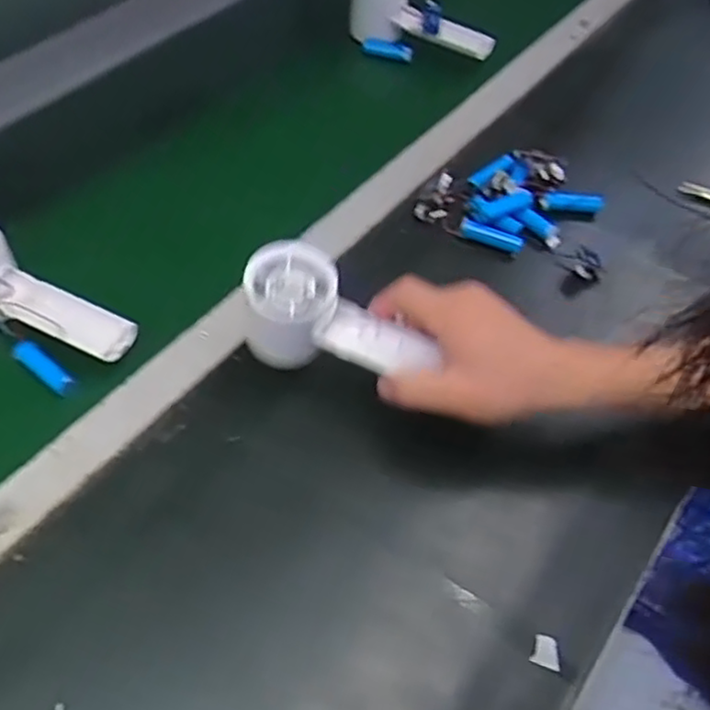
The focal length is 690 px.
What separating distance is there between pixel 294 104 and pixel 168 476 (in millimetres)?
518

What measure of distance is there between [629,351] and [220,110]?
58.0cm

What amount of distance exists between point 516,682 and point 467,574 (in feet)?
0.213

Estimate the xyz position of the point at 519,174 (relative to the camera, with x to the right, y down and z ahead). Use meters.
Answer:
(0.142, -0.156, 0.594)

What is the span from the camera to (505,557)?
1.388ft

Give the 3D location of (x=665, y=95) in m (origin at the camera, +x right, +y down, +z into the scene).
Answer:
(0.356, -0.297, 0.793)

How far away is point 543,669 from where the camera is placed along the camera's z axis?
38.1cm

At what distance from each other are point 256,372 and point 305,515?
0.360ft

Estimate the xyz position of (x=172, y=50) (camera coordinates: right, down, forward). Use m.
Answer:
(-0.200, -0.333, 0.756)

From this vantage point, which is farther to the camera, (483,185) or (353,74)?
(353,74)

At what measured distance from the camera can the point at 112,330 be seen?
47.3 centimetres

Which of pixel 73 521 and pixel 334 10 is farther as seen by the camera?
pixel 334 10

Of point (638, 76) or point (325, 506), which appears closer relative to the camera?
point (325, 506)

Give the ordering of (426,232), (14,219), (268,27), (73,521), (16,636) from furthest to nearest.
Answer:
1. (14,219)
2. (268,27)
3. (426,232)
4. (73,521)
5. (16,636)

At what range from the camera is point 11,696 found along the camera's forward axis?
35.7 cm

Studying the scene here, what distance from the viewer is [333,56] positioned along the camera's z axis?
0.748 meters

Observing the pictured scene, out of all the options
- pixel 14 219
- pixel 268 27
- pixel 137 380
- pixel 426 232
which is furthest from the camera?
pixel 14 219

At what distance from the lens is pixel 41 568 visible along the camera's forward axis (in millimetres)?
396

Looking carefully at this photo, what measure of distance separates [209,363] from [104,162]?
51.3 cm

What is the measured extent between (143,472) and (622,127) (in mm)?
670

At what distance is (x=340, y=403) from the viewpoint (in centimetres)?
48.1

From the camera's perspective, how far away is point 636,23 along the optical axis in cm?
82.7

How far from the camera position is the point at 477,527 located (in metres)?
0.434
